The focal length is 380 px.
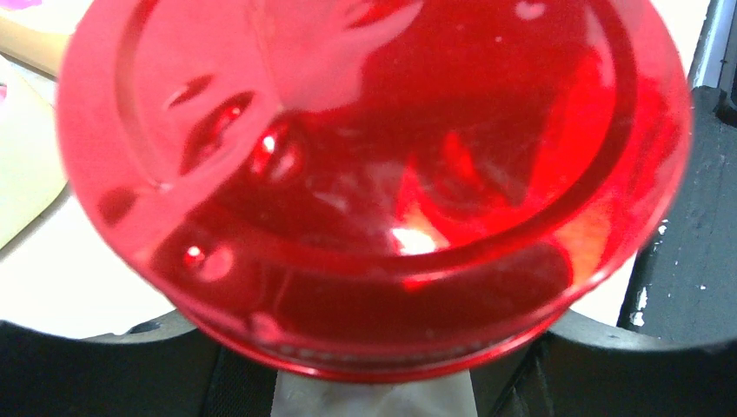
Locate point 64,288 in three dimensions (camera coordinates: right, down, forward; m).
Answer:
(-0.122, 0.032, 0.146)

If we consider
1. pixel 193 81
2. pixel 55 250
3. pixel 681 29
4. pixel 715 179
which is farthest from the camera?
pixel 681 29

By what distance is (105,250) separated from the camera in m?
0.154

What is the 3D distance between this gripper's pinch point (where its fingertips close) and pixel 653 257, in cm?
12.0

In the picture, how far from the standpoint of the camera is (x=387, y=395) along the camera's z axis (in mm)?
133

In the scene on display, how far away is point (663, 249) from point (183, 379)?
186 mm

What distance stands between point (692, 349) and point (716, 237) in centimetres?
16.7

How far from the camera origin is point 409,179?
5.0cm

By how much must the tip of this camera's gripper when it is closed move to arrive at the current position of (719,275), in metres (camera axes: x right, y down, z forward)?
(0.144, 0.009, 0.006)

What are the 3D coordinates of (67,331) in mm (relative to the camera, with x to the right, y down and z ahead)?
(-115, 46, 139)

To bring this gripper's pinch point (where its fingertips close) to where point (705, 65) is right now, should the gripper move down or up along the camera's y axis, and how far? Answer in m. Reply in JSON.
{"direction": "up", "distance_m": 0.103}

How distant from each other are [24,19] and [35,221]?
8.6cm

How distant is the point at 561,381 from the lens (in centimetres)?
6.5

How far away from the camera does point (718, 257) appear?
0.159m

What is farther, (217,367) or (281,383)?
(281,383)

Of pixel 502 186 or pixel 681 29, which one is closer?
pixel 502 186

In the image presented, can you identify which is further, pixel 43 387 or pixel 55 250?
pixel 55 250

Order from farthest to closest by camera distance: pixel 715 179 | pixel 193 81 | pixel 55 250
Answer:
pixel 715 179, pixel 55 250, pixel 193 81

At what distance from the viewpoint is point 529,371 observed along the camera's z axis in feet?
0.256

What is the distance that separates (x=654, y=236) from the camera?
0.163 meters

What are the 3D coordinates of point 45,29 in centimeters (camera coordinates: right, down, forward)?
(-14.2, -7.7, 16.0)

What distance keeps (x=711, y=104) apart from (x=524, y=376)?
215 millimetres

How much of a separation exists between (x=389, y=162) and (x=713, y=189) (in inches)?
7.98

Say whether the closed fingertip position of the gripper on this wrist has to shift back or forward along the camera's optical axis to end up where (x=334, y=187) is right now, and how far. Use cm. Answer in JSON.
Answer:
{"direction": "back", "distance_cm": 9.9}

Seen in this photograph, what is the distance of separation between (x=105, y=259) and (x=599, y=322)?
174mm

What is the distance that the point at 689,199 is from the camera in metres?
0.173

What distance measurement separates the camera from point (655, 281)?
154mm
